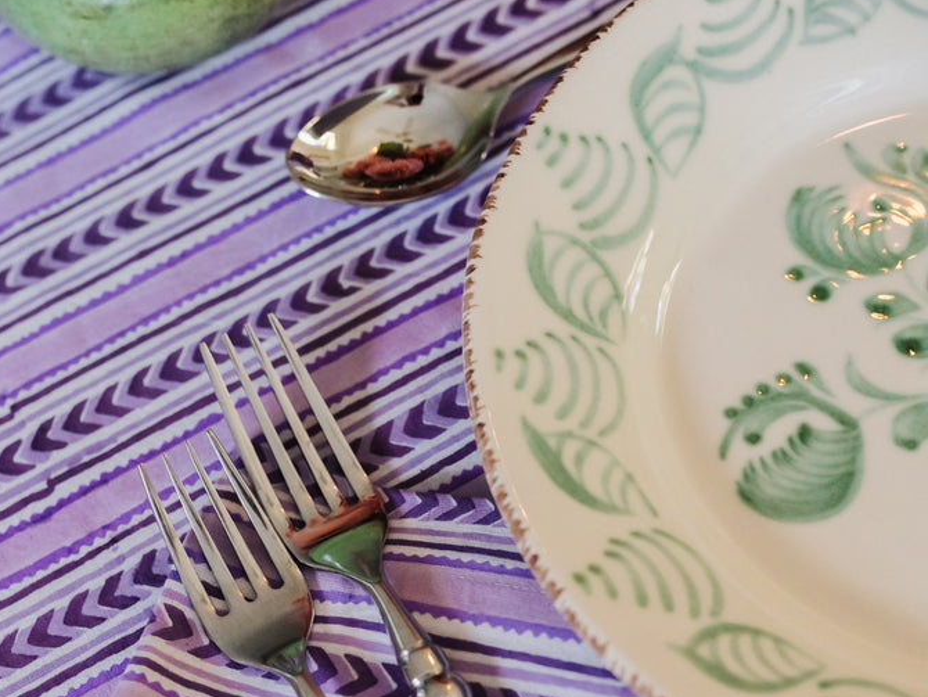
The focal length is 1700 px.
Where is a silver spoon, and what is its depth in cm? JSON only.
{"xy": [405, 136], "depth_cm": 44.5}
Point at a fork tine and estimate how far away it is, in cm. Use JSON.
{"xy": [324, 416], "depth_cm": 39.9}
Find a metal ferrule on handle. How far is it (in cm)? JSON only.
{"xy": [427, 672], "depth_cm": 36.3}
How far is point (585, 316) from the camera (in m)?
0.387
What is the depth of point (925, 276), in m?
0.390
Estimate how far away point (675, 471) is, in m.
0.373
